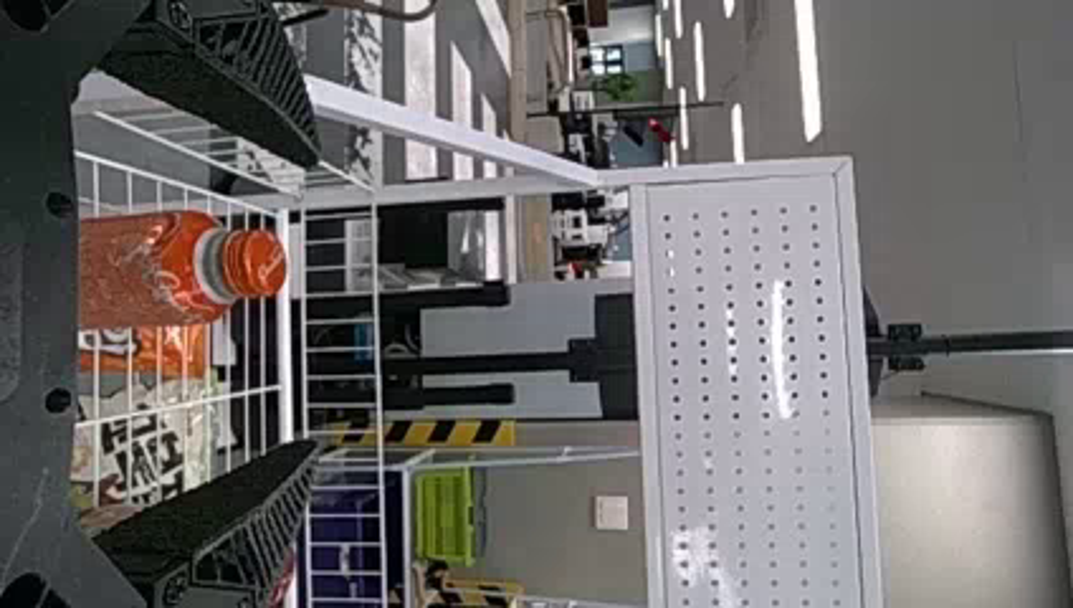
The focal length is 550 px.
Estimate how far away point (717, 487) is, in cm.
47.5
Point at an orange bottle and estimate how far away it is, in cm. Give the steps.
Pixel: (168, 267)
Edges: (179, 214), (183, 323)
Apparent span = √((183 - 179)² + (323 - 214)²) = 109 px
Physical span ≈ 6.0 cm
Depth = focal length × physical span / apparent span = 550 × 6.0 / 109 = 30.3 cm
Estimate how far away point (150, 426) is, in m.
0.518
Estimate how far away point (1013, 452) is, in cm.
187.8
